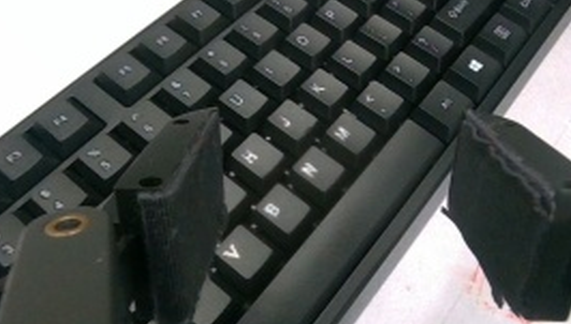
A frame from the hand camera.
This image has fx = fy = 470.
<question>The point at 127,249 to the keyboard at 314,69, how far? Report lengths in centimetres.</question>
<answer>12.1 centimetres</answer>
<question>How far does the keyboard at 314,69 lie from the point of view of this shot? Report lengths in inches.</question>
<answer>7.2 inches</answer>
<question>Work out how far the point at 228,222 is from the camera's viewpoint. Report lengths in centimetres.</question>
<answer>14.8 centimetres</answer>
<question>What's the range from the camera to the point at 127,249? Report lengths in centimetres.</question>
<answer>7.9 centimetres</answer>
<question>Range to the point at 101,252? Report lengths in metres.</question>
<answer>0.072 metres</answer>
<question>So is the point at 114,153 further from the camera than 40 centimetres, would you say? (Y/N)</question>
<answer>N</answer>
